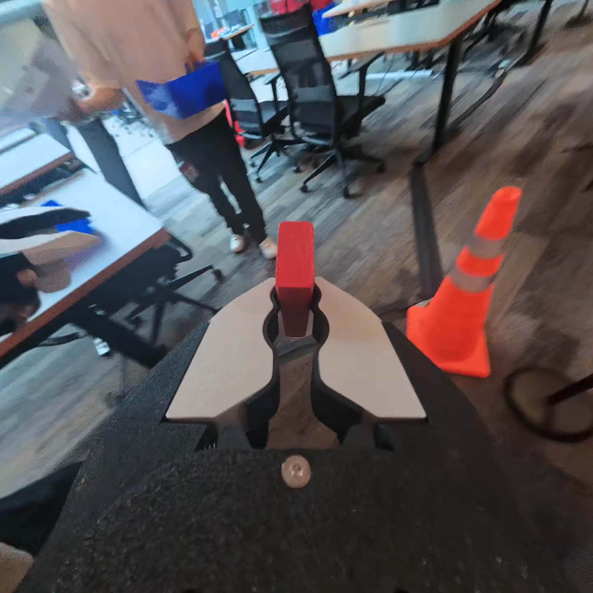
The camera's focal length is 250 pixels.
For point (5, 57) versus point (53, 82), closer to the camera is point (53, 82).
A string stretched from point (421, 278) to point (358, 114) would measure 1.1 meters.
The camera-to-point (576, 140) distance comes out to 1.6 meters.
